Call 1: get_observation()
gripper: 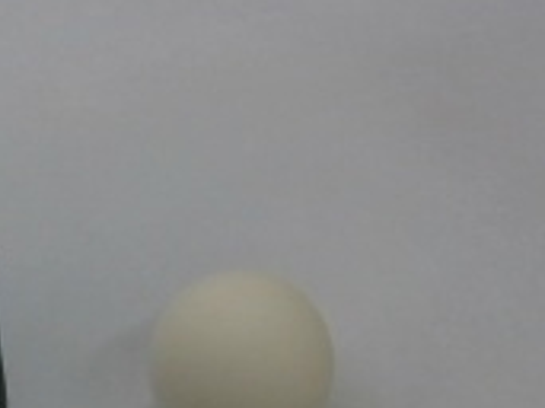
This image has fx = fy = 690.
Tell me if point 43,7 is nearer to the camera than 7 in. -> nope
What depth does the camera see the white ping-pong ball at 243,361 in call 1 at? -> 5.3 in
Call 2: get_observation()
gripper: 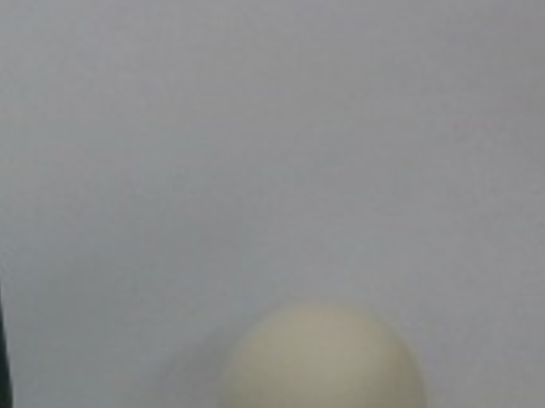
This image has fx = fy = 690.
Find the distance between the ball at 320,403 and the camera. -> 4.6 in
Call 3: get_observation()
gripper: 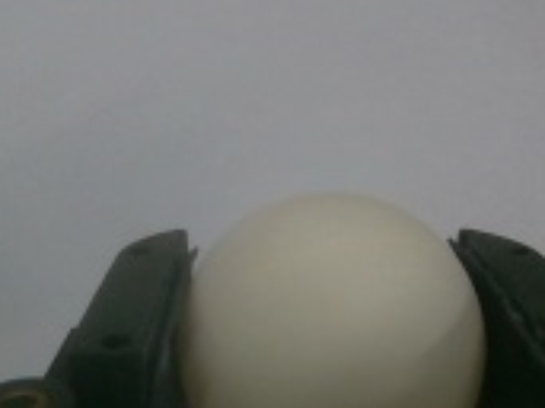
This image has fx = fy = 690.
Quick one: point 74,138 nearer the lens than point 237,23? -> yep
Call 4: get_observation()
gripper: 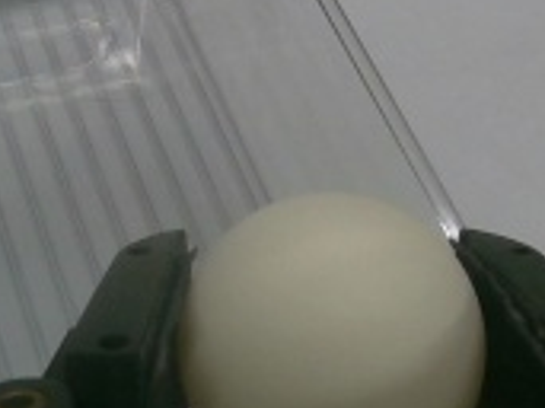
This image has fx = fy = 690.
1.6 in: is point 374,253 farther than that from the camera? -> yep
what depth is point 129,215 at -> 7.9 in
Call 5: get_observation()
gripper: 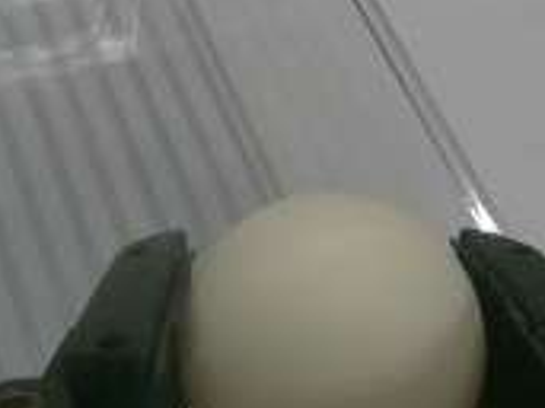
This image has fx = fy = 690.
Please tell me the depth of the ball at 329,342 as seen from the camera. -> 3.1 in
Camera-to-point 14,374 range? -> 6.4 in
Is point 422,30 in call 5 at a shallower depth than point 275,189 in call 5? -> nope
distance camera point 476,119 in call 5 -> 9.0 in
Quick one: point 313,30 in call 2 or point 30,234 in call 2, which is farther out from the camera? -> point 313,30 in call 2
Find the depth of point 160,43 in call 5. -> 8.5 in
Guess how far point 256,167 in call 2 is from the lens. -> 8.5 in
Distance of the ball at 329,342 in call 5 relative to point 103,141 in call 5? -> 5.2 in
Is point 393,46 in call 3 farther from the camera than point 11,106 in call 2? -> yep
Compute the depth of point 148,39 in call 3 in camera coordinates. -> 10.6 in
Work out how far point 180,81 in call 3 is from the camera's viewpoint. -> 10.4 in
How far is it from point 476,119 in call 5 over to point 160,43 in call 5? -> 4.1 in
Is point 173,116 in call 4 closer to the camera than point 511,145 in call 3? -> yep
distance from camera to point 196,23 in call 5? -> 8.7 in
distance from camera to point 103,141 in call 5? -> 7.7 in
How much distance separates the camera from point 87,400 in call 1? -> 6.3 in
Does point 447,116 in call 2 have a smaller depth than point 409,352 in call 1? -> nope
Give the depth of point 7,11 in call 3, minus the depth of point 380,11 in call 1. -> -4.8 in
